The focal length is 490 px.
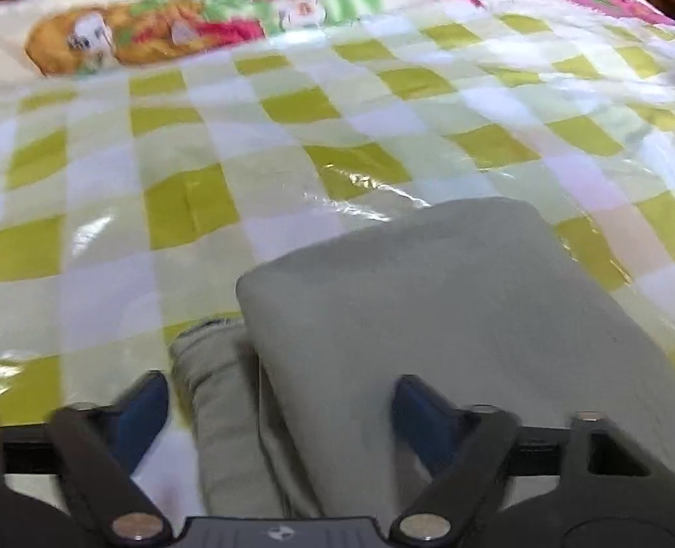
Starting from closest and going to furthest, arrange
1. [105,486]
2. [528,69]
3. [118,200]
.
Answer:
1. [105,486]
2. [118,200]
3. [528,69]

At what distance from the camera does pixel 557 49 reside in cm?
49.6

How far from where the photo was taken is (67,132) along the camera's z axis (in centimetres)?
34.3

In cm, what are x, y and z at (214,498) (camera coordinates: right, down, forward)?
(-4.1, 7.8, 15.5)

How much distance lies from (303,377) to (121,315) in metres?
0.115

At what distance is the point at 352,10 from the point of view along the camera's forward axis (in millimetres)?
563

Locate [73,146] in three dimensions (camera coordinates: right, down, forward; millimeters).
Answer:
(-201, -99, 330)

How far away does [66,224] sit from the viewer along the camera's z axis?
0.276m

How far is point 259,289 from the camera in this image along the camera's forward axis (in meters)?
0.206

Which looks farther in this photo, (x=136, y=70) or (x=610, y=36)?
(x=610, y=36)

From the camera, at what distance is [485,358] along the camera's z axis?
19.9 centimetres

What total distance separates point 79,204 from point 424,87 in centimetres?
30.1

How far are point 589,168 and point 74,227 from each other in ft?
1.205

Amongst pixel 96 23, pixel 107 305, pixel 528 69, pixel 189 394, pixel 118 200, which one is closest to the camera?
pixel 189 394

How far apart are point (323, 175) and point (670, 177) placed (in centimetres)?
29.4

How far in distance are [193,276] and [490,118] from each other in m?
0.271

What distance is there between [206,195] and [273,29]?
33.0 centimetres

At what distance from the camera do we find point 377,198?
294 mm

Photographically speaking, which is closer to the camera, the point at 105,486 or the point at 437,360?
the point at 105,486

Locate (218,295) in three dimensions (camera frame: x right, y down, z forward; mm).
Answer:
(-60, 11, 243)

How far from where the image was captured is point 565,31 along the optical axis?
53.0 cm

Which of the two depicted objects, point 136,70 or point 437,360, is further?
point 136,70

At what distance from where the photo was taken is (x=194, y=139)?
324 millimetres
